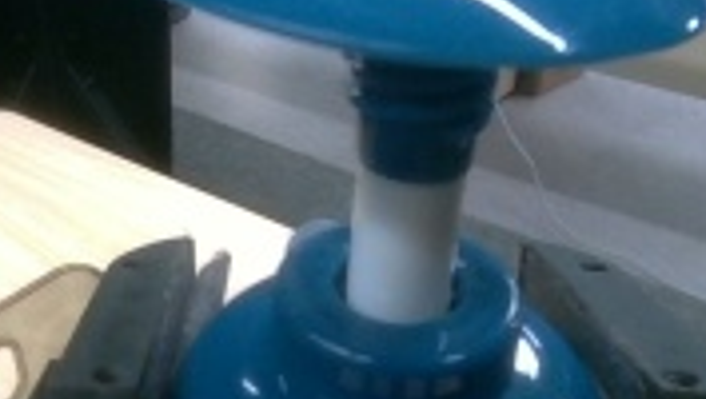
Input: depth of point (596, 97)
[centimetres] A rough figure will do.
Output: 234 cm
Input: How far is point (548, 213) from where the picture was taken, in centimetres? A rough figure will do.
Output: 185 cm
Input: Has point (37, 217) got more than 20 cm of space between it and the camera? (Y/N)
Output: Y
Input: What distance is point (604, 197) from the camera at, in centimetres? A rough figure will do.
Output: 191 cm
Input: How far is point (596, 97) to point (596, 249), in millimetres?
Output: 714 mm
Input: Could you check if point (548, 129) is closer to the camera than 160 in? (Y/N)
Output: Y
